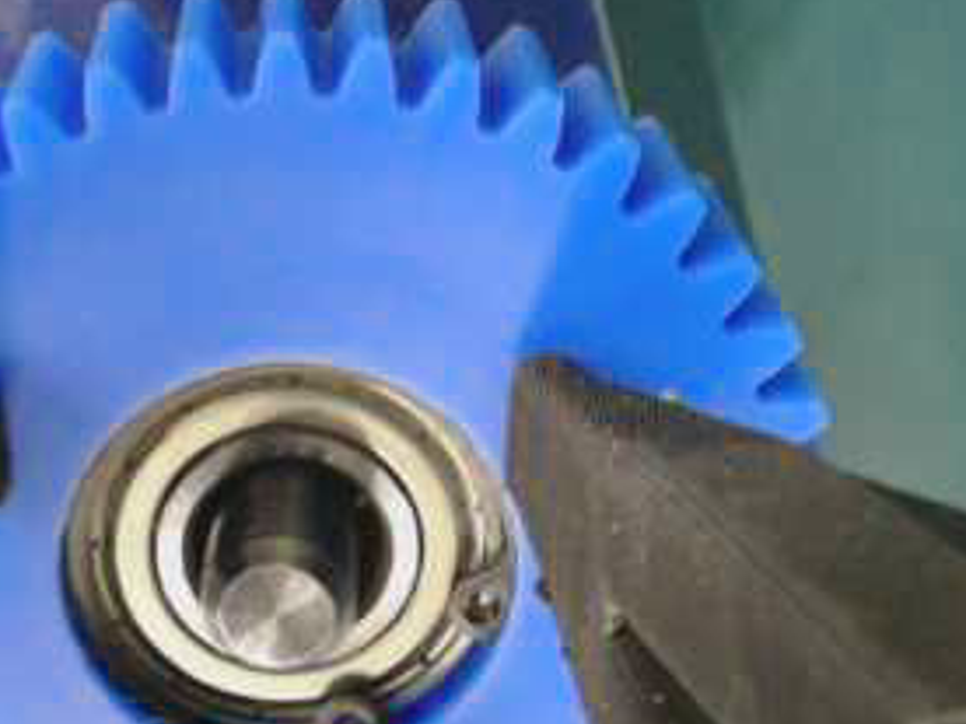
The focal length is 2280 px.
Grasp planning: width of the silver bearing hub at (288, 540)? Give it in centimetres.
3.3
